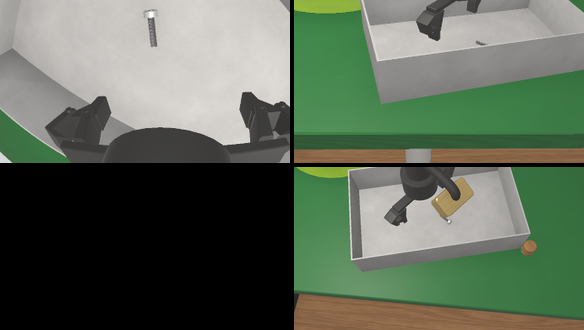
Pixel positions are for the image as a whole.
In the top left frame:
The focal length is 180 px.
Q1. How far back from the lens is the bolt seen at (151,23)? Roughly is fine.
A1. 0.11 m

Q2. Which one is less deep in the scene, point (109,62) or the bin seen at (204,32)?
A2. the bin seen at (204,32)

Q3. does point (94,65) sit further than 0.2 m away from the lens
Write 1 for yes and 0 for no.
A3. 0

